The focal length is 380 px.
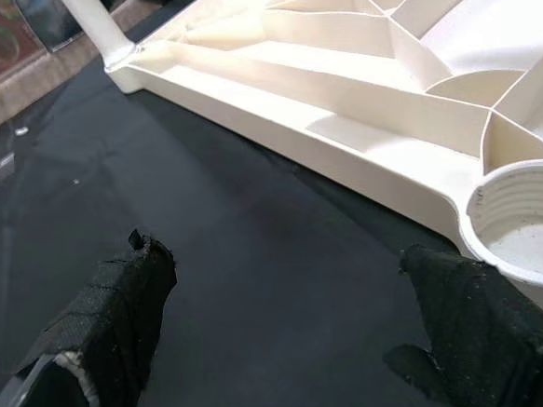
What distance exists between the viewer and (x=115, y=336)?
0.223ft

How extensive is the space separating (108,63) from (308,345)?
0.455m

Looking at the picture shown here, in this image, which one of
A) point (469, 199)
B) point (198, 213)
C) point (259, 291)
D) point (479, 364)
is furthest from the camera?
point (198, 213)

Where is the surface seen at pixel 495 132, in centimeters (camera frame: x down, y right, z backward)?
(-3.2, 10.2, -17.3)

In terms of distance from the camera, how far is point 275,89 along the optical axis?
32.8 centimetres

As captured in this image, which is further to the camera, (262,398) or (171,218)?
(171,218)

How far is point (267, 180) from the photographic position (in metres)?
0.268

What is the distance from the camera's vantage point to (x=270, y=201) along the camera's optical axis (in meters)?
0.251

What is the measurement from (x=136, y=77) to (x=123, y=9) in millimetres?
453

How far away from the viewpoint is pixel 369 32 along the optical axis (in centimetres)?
29.4

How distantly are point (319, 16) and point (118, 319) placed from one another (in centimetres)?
32.5

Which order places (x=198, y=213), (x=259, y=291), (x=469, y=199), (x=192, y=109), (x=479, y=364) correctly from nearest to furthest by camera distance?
(x=479, y=364) → (x=469, y=199) → (x=259, y=291) → (x=198, y=213) → (x=192, y=109)

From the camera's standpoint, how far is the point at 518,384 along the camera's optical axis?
0.063 m

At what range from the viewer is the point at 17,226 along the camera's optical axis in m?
0.406

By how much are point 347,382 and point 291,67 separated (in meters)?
0.225

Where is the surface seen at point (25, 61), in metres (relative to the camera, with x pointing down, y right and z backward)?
(-0.346, -0.597, -0.912)

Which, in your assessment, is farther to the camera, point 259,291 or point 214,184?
point 214,184

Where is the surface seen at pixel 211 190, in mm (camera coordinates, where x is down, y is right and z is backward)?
(-10, -45, -290)

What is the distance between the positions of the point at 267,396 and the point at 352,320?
0.050 meters

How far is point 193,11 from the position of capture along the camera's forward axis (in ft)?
1.633

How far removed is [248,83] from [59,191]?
246mm

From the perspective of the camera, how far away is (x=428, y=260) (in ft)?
0.308
